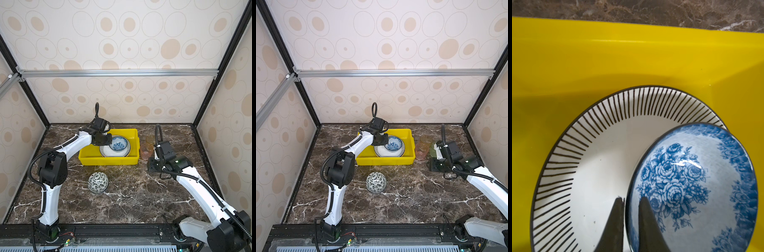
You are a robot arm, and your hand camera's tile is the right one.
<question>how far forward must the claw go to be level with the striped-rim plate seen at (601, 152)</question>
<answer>about 5.4 cm</answer>
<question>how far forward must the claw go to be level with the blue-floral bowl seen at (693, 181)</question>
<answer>about 4.5 cm</answer>
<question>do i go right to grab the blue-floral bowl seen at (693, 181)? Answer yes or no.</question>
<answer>yes</answer>
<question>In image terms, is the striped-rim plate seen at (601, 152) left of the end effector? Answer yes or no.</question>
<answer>yes</answer>
